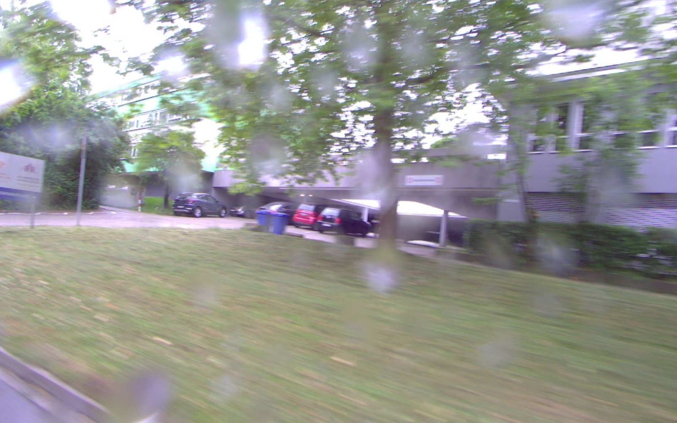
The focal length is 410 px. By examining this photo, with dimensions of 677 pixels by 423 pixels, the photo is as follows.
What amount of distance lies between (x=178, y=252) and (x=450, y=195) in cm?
1529

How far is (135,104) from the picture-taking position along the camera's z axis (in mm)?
10544

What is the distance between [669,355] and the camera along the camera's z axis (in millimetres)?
5070

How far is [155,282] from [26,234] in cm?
696

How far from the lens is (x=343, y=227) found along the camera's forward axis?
2236 centimetres

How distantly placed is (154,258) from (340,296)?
4716 millimetres

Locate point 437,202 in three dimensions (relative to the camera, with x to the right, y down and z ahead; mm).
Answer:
(6183, -524, 25626)

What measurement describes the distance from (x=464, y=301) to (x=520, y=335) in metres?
1.82

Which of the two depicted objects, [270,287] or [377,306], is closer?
[377,306]

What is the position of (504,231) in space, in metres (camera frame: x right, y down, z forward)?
(6.24, 0.75, 15.31)

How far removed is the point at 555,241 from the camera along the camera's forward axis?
14.4 m

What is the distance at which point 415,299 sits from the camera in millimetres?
7061

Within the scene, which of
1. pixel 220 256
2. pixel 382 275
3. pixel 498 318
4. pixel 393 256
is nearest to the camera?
pixel 498 318

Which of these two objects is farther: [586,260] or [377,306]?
[586,260]

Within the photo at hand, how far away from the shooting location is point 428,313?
6203mm

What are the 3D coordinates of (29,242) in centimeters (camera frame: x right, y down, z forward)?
(-753, 73, 996)

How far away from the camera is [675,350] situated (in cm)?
538

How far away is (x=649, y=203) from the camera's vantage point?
600 inches

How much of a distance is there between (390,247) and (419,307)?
15.7 feet

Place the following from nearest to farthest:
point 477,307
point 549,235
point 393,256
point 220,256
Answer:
point 477,307 < point 220,256 < point 393,256 < point 549,235

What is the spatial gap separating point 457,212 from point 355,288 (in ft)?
79.7

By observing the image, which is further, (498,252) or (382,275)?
(498,252)

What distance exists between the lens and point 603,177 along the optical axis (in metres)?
13.5
